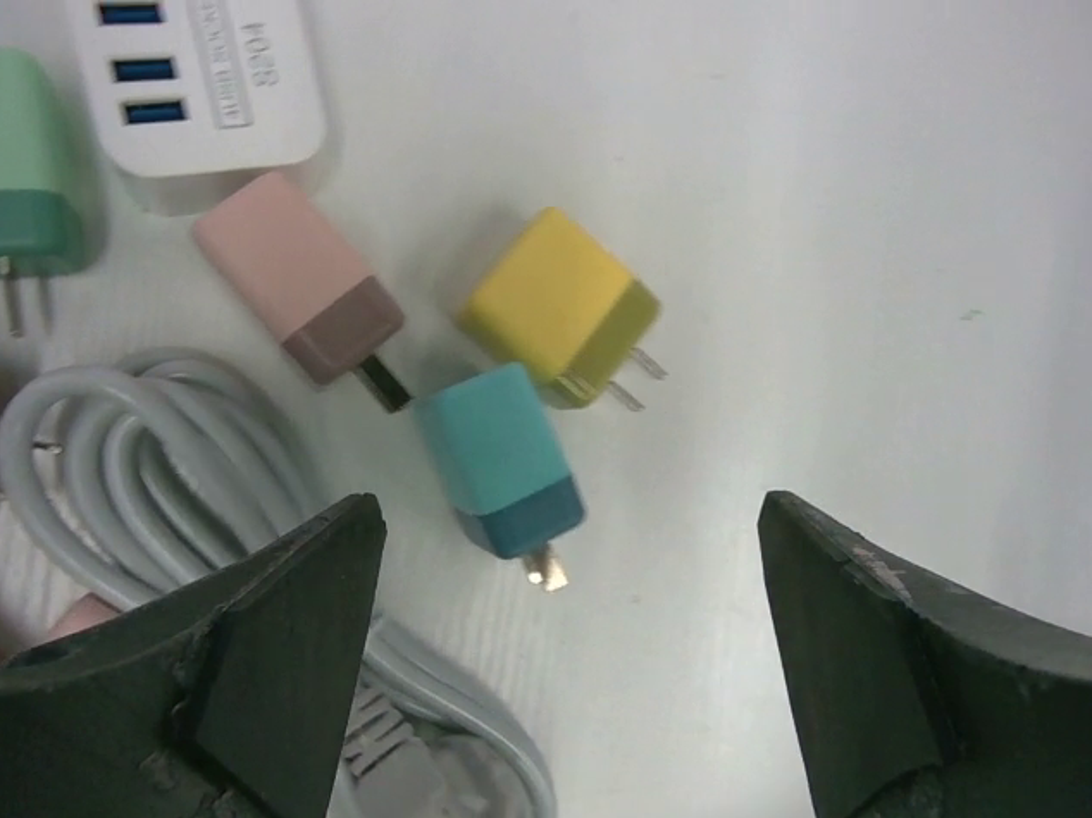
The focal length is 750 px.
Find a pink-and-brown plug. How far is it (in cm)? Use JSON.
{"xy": [300, 276], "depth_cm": 16.7}
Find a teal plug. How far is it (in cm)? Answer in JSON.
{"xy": [502, 457], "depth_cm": 18.5}
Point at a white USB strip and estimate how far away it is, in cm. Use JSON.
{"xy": [200, 86], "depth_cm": 16.9}
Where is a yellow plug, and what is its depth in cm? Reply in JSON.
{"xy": [558, 305], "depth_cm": 20.4}
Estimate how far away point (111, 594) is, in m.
0.167
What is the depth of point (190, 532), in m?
0.174
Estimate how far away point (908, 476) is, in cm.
28.4
